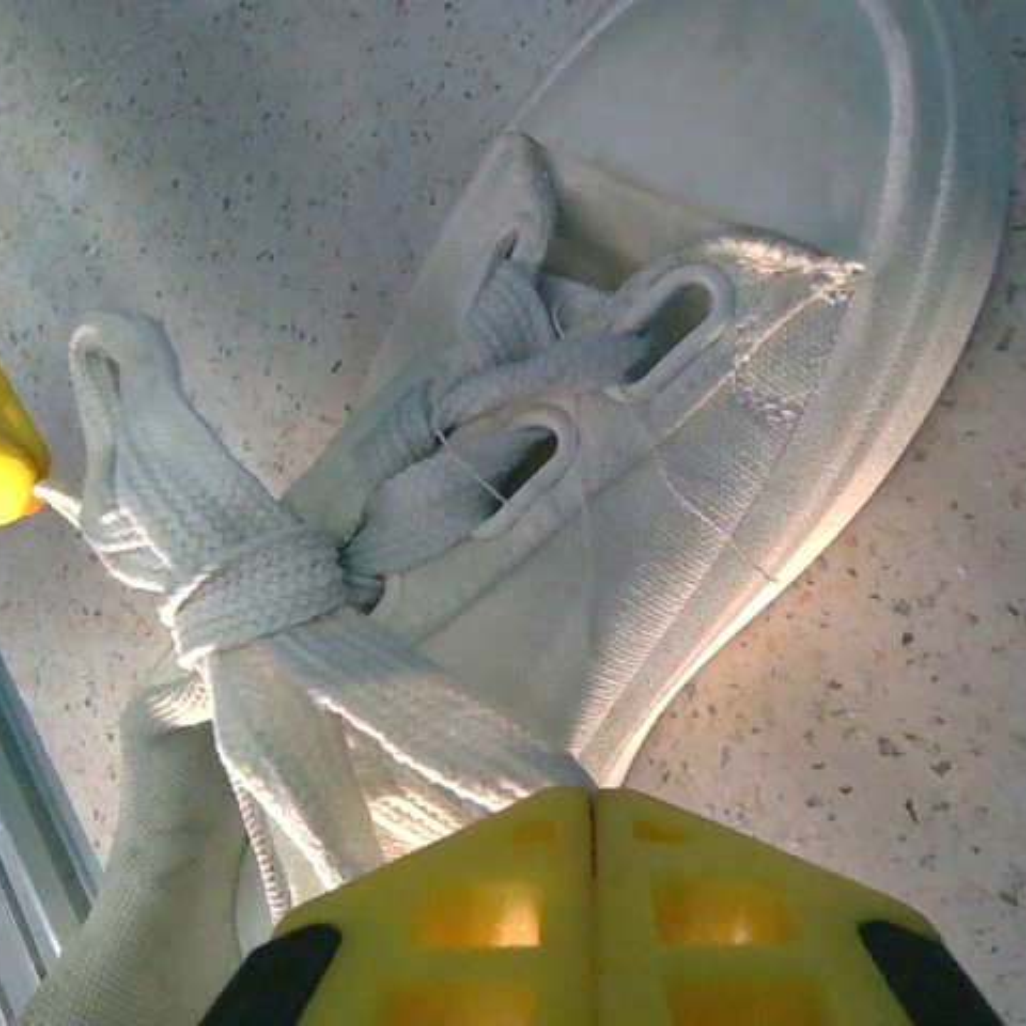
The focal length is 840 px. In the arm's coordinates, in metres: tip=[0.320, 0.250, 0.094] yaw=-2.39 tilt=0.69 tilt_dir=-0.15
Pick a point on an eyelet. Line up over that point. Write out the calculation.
Eyelet: at (697, 276)
Going straight down, the gripper lands at: (790, 716)
Offset right in the image ≈ 0.003 m
Offset up in the image ≈ 0.072 m
Image right, in the arm's axes = (cos(yaw), sin(yaw)) = (cos(-2.39), sin(-2.39)) = (-0.731, -0.683)
Image up, in the arm's axes = (-sin(yaw), cos(yaw)) = (0.683, -0.731)
Move = offset right * image right + offset up * image up = 0.003 * (-0.731, -0.683) + 0.072 * (0.683, -0.731) = (0.047, -0.055) m
Goal = tip + move = (0.320, 0.250) + (0.047, -0.055) = (0.367, 0.195) m
Length of the move = sqrt(0.047^2 + (-0.055)^2) = 0.072 m
Lined up to begin with (within 0.02 m)? 0.072 >= 0.02, so no
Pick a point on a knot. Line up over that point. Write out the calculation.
Knot: at (274, 582)
Going straight down, the gripper lands at: (790, 716)
Offset right in the image ≈ -0.046 m
Offset up in the image ≈ 0.028 m
Image right, in the arm's axes = (cos(yaw), sin(yaw)) = (cos(-2.39), sin(-2.39)) = (-0.731, -0.683)
Image up, in the arm's axes = (-sin(yaw), cos(yaw)) = (0.683, -0.731)
Move = offset right * image right + offset up * image up = -0.046 * (-0.731, -0.683) + 0.028 * (0.683, -0.731) = (0.053, 0.011) m
Goal = tip + move = (0.320, 0.250) + (0.053, 0.011) = (0.373, 0.261) m
Length of the move = sqrt(0.053^2 + 0.011^2) = 0.054 m
Lined up to begin with (within 0.02 m)? 0.054 >= 0.02, so no
